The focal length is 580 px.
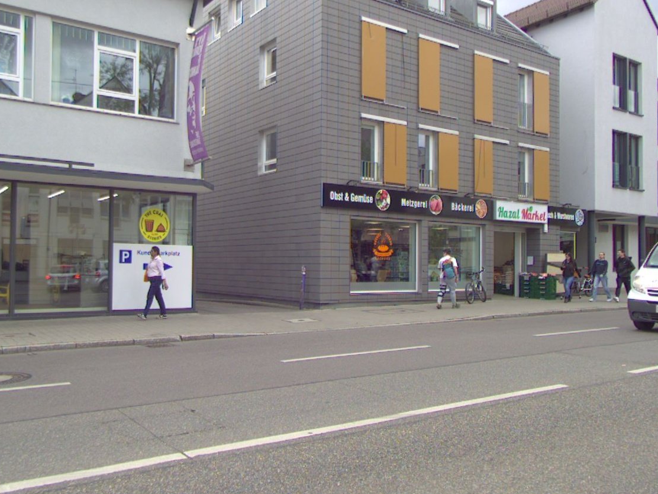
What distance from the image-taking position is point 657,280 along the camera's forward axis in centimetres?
1329

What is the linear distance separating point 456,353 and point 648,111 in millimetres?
32034

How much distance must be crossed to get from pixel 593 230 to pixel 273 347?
26.1 m

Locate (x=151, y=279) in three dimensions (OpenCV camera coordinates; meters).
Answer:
(-4.12, 0.72, 13.10)

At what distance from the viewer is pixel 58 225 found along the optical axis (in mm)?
16161

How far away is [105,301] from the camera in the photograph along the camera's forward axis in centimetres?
1312

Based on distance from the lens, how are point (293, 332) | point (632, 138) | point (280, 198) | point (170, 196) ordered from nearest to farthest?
1. point (293, 332)
2. point (170, 196)
3. point (280, 198)
4. point (632, 138)

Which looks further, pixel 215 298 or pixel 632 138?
pixel 632 138

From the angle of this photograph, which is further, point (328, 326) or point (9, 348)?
point (328, 326)

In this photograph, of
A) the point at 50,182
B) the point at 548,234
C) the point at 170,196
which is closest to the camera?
the point at 50,182

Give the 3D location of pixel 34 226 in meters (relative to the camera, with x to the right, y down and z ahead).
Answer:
(-8.46, -0.57, 15.75)

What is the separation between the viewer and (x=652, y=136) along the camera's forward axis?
29290mm

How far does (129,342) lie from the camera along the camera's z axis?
9.58 metres

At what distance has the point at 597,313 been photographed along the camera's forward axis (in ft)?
53.3

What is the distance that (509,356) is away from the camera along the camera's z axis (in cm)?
854

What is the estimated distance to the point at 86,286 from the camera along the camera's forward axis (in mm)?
13318

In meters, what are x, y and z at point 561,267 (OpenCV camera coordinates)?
(7.91, 0.68, 21.58)

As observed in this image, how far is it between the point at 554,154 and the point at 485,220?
7.61 m

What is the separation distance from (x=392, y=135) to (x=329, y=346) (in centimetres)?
1048

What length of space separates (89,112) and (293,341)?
7.23 m

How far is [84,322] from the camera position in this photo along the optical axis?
11.2 metres

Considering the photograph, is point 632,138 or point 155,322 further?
point 632,138

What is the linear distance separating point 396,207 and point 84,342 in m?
11.5
